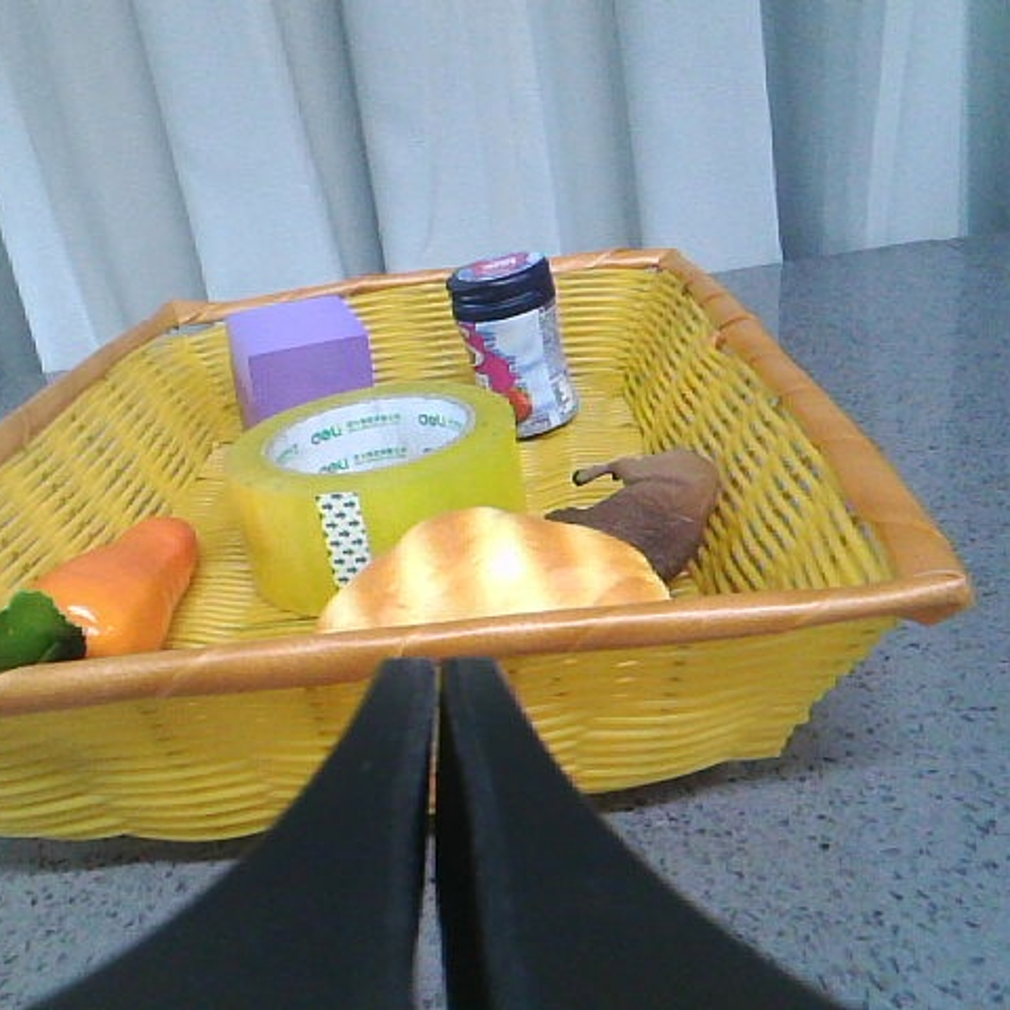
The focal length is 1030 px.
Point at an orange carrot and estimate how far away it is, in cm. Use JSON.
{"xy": [116, 590], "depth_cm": 32.6}
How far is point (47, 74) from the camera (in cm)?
70.3
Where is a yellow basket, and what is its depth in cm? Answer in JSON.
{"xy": [186, 741], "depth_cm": 24.1}
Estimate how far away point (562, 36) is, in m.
0.691
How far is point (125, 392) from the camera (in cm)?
47.8
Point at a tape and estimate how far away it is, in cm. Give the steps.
Pixel: (411, 461)
Endpoints: (246, 539), (509, 406)
Size in pixels = √((509 − 246)² + (539 − 406)²) = 295 px
True size ≈ 10.9 cm
Distance from the camera = focal length × true size / size in pixels = 1030 × 10.9 / 295 = 38.1 cm
